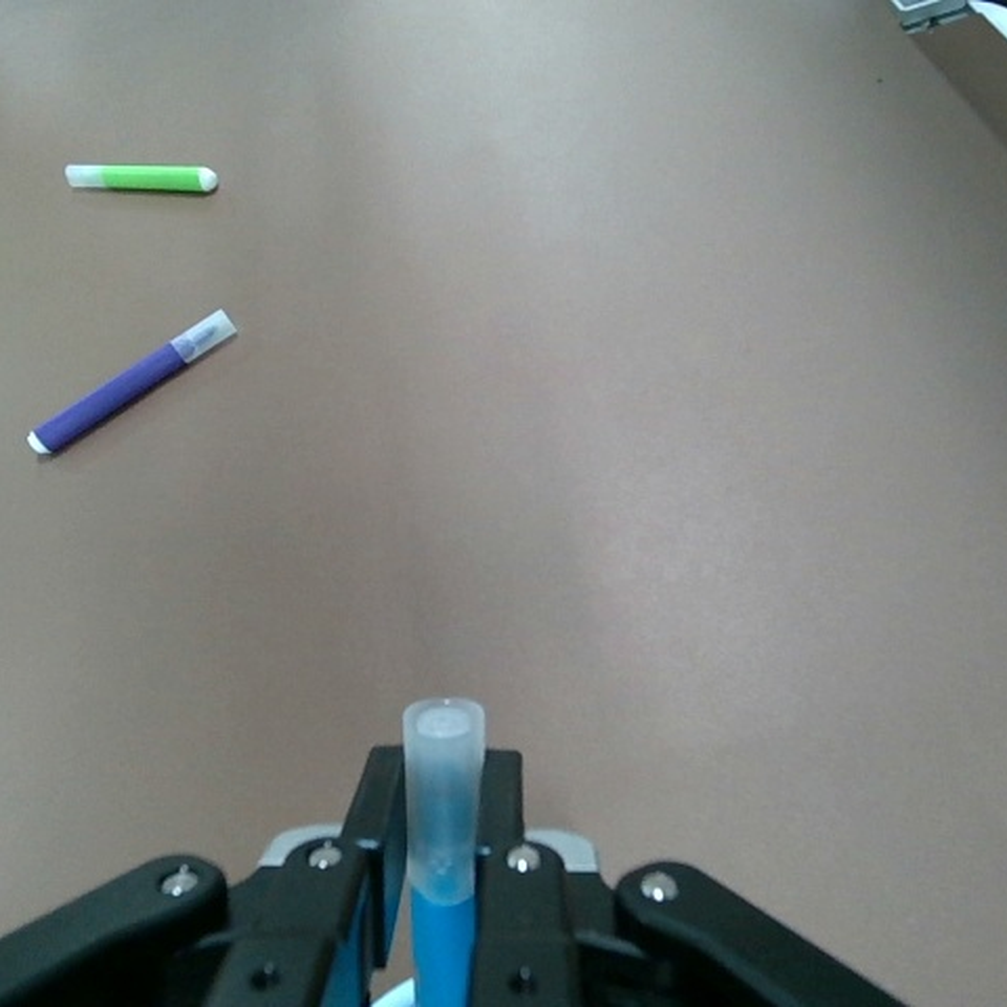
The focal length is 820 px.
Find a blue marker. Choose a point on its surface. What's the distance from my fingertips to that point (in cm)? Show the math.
Where the fingertips would meet: at (450, 802), depth ≈ 16.4 cm
Blue marker: at (212, 330), depth ≈ 47.5 cm
Forward = object depth - fingertip depth = 47.5 - 16.4 = 31.1 cm
Right of the fingertips ≈ -16.0 cm
Down from the fingertips ≈ -16.3 cm
Distance = √(forward² + right² + down²) = √(31.1² + (-16.0)² + (-16.3)²) = 38.6 cm
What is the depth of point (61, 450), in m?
0.462
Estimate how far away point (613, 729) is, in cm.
31.2
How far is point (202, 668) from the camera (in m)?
0.368
